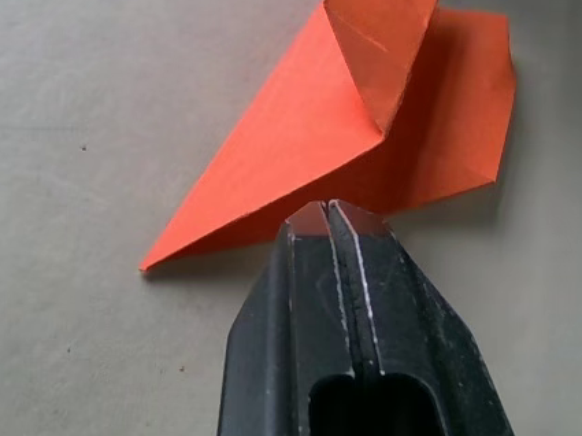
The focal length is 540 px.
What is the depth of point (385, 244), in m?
0.073
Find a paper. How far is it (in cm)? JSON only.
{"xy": [382, 113], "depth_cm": 12.5}
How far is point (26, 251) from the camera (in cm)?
12.0
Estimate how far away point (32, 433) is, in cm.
10.2
